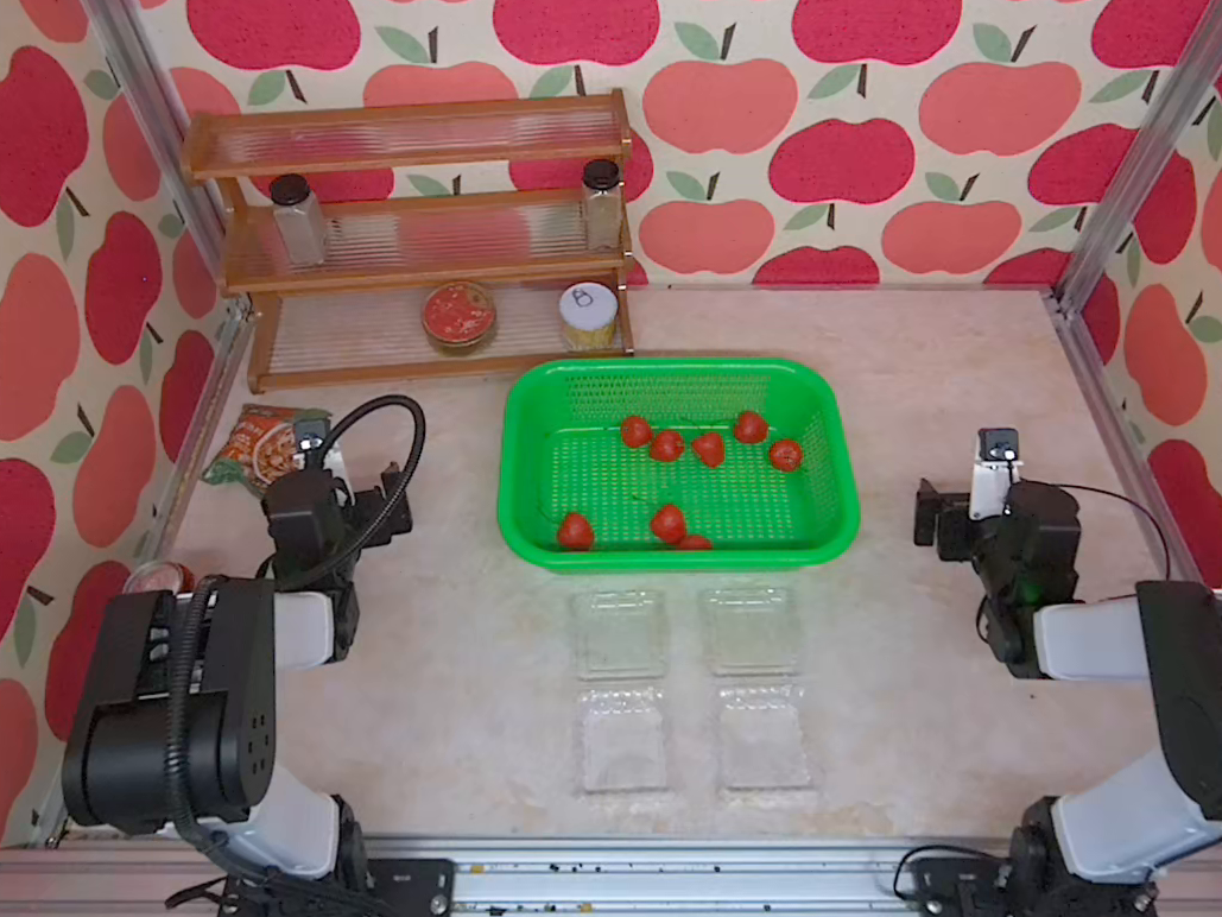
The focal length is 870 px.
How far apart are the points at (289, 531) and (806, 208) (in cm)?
78.3
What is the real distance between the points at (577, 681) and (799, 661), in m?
0.229
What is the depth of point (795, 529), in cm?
99.4
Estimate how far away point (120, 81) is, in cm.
98.1
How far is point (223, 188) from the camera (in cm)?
104.2
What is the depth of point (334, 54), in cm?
100.2
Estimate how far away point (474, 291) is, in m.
1.164
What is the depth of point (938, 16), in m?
0.978
